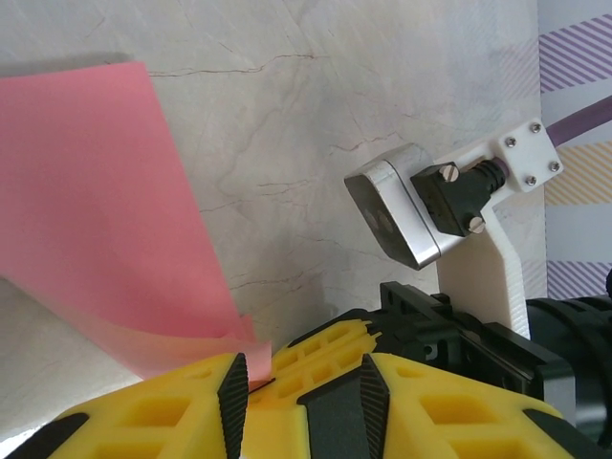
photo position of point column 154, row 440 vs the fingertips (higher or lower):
lower
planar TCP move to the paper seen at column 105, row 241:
left: 63 millimetres, up: 17 millimetres
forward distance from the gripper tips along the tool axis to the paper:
37 millimetres
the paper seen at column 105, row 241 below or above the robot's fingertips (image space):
above
